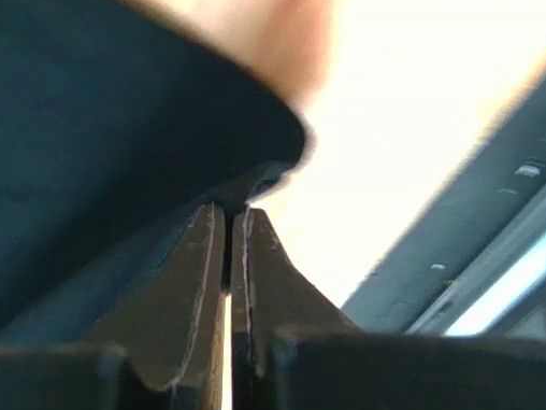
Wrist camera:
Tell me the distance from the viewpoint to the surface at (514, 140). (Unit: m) The surface at (514, 140) sits about 0.229 m away.
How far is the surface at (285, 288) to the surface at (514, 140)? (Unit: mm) Roughly 156 mm.
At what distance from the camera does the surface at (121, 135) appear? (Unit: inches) The surface at (121, 135) sits about 9.6 in away.
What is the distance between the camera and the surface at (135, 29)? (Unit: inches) The depth is 8.6 in.
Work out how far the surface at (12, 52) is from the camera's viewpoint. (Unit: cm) 23.1 cm or so.
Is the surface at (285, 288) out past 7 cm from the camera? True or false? true
